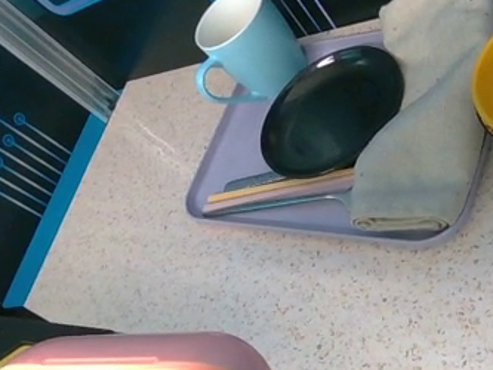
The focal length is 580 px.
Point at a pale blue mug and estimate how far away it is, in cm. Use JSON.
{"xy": [245, 42], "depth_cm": 55.4}
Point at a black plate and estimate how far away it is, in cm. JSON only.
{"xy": [330, 111], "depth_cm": 55.0}
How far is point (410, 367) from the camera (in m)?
0.403
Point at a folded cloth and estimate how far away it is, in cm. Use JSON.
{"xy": [424, 99], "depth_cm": 45.3}
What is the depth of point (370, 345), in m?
0.430
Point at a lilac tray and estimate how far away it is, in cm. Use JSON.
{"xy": [245, 138], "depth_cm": 62.9}
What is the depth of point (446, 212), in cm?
41.0
